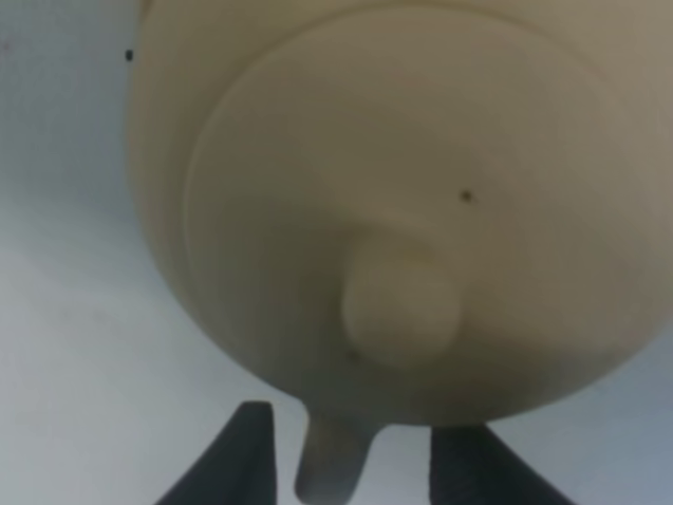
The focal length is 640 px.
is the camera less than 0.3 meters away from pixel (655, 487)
yes
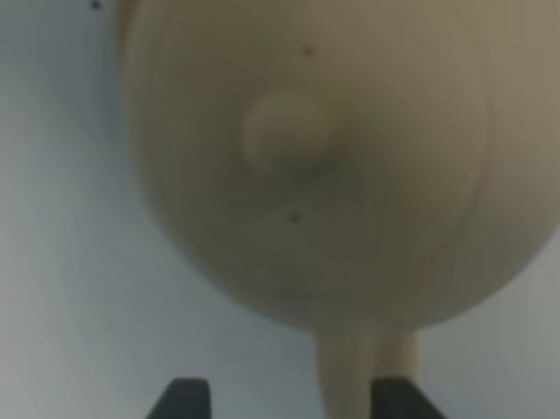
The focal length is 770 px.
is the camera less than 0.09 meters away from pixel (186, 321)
no
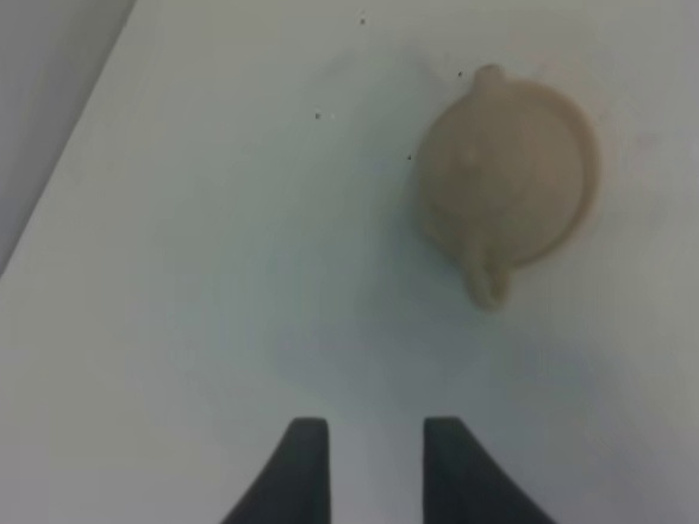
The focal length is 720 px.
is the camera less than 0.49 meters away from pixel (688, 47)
yes
